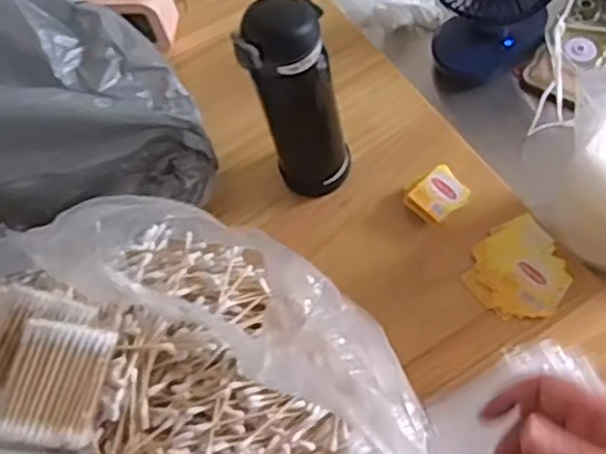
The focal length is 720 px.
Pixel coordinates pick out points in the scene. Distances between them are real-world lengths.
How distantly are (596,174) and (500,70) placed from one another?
302 millimetres

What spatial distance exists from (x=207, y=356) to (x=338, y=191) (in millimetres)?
237

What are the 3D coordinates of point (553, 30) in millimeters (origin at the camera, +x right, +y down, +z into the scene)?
(287, -226, 785)

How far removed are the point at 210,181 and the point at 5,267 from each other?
17.5 cm

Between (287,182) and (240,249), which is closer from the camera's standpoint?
(240,249)

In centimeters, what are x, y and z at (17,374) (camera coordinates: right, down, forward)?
(-17.5, 9.0, 49.9)

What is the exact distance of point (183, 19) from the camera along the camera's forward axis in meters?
0.84

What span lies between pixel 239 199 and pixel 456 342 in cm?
25.8

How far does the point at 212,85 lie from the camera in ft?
2.68

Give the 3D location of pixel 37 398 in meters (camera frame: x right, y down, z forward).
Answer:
(-0.161, 0.105, 0.495)

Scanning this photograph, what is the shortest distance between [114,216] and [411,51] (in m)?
0.49

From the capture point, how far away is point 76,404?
497 millimetres

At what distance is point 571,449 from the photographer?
35.5cm

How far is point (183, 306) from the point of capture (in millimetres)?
524

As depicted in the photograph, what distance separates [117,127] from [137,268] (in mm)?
139

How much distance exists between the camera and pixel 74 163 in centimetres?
65.7

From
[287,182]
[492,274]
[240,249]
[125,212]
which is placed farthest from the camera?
[287,182]

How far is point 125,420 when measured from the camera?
0.51m

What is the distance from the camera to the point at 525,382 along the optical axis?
406 millimetres

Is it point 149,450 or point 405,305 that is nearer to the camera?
point 149,450

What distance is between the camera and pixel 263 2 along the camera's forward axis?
1.758ft

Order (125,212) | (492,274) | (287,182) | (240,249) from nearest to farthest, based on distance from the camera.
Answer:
(125,212) → (240,249) → (492,274) → (287,182)

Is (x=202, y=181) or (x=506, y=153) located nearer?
(x=202, y=181)
